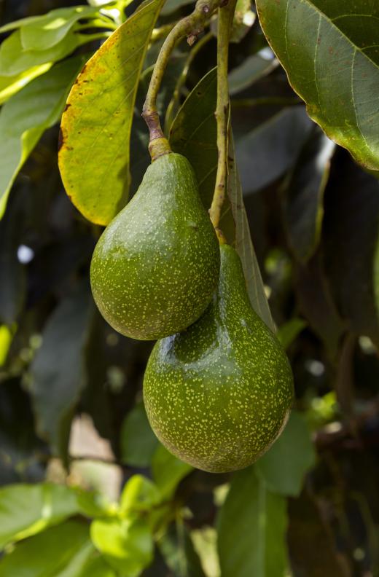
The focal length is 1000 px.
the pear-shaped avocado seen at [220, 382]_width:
8cm
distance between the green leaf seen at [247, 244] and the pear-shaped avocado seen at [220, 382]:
11cm
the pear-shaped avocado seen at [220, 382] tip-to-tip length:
12cm
